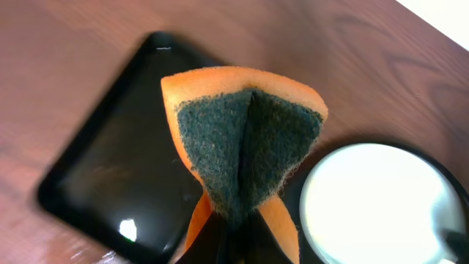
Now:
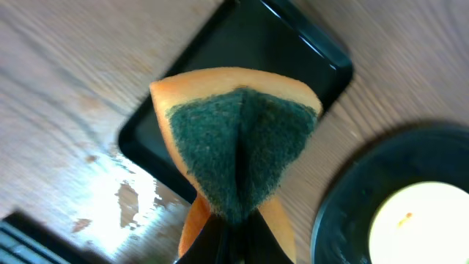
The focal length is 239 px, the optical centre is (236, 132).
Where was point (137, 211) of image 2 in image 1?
out of view
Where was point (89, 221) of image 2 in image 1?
out of view
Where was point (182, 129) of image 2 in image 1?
moved
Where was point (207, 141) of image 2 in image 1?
moved
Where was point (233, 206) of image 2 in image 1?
on the gripper
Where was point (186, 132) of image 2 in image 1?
moved
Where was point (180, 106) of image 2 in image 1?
moved
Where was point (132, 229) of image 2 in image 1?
out of view
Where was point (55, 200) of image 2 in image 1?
out of view
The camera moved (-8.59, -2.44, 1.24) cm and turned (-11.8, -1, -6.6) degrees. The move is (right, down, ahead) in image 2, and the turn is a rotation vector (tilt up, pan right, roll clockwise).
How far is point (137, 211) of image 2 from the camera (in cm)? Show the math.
Same point in image 1: out of view, so can't triangulate
Depth ≈ 33.7 cm
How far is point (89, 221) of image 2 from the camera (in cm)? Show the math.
Same point in image 1: out of view, so can't triangulate
Depth ≈ 33.3 cm
